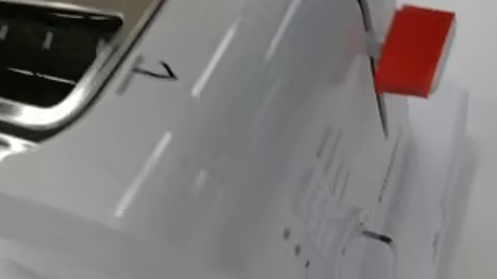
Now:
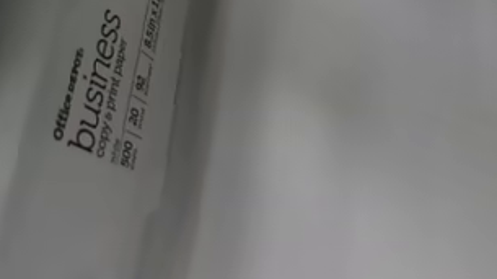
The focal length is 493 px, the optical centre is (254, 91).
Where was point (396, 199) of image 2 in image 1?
out of view
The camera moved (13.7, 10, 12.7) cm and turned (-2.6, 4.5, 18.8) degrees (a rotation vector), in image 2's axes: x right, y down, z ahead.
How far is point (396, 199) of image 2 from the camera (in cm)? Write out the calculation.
Same point in image 1: out of view, so can't triangulate
Estimated depth ≈ 13.3 cm
